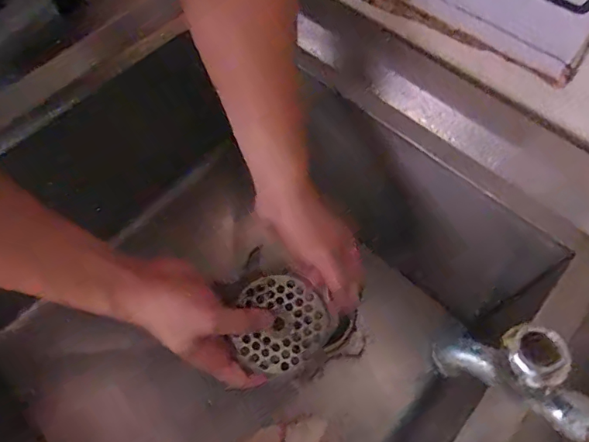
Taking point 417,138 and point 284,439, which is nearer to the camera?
point 417,138

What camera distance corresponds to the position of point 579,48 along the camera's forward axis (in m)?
0.394

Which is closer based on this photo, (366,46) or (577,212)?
(577,212)

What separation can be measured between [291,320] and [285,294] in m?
0.025

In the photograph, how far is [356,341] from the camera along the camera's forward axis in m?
0.604

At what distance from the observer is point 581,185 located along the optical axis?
0.428m

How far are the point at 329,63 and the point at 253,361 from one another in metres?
0.312

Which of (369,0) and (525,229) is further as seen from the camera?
(369,0)

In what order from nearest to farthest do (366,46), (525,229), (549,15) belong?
(549,15), (525,229), (366,46)

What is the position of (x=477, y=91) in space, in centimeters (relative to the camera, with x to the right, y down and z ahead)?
(18.1, -12.8, 47.1)

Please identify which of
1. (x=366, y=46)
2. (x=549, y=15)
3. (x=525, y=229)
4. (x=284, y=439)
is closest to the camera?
(x=549, y=15)

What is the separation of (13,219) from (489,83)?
17.64 inches

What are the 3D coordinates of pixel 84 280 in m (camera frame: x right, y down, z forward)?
(-0.171, 0.049, 0.386)

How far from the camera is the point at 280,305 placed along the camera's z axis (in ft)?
1.470

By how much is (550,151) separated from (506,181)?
0.047m

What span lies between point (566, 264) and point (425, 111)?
190mm

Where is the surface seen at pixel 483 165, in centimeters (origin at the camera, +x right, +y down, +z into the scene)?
(18.0, -5.3, 45.4)

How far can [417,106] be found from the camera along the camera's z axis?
0.471 m

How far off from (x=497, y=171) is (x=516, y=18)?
0.134 meters

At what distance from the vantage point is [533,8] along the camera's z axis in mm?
398

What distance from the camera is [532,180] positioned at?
1.446ft

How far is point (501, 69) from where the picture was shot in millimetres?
455

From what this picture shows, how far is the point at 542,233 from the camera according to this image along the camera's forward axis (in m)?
0.428
